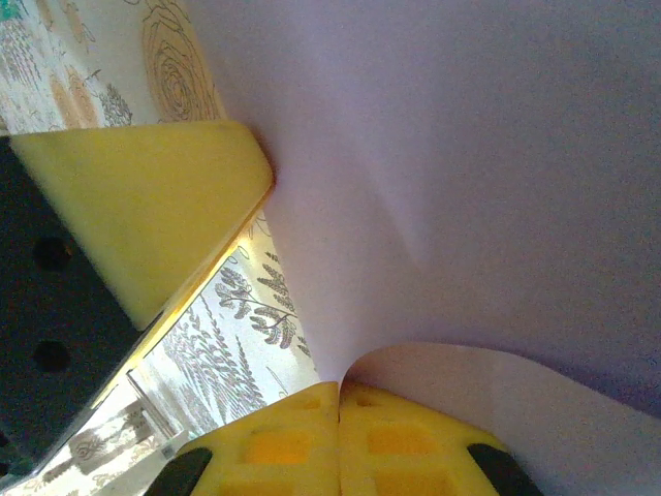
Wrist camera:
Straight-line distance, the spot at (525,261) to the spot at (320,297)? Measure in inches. Straight line: 2.0 inches.
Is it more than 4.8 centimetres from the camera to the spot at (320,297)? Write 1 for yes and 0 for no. 1
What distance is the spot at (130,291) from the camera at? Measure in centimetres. Roughly 6.4 centimetres from the viewpoint.
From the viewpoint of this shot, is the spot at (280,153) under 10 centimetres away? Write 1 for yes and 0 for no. 1
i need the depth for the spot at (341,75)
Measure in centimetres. It's roughly 6.3 centimetres from the lens.
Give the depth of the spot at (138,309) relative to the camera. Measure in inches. 2.5 inches or so.
